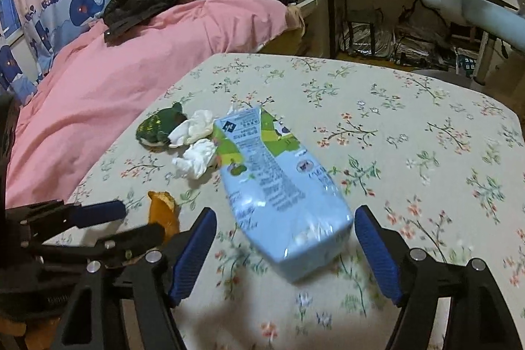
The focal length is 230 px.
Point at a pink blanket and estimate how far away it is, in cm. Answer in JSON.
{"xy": [96, 89], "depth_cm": 26.3}
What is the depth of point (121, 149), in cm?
23.2
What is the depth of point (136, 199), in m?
0.180
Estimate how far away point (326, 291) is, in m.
0.120
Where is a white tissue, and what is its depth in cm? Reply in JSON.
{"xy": [198, 157], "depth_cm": 19.3}
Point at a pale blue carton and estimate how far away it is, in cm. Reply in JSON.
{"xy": [290, 209], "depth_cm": 11.3}
